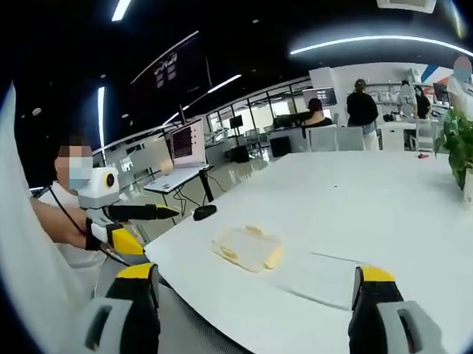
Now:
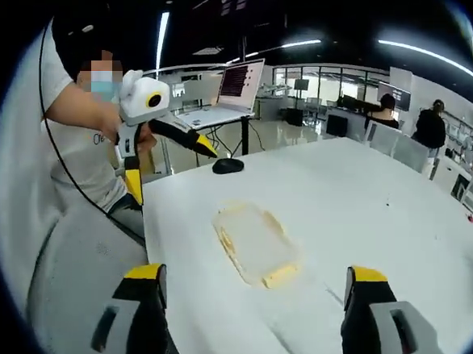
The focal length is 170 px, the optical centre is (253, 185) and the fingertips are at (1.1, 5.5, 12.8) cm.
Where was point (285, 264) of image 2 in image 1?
[275, 250]
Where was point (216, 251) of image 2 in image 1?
[223, 265]
